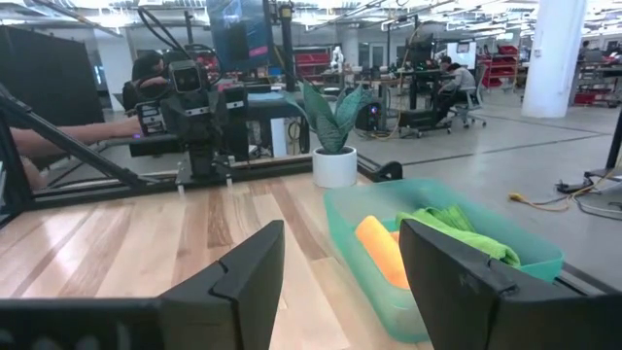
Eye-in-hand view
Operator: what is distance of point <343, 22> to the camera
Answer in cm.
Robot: Around 453.5 centimetres.
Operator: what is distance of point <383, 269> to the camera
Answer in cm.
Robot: Around 33.7 centimetres.
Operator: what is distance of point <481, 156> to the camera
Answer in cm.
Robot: Around 372.2 centimetres.
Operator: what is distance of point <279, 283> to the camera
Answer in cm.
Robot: Around 9.6 centimetres.
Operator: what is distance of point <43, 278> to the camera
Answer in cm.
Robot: Around 41.7 centimetres.
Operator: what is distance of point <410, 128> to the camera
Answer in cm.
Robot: Around 478.4 centimetres.
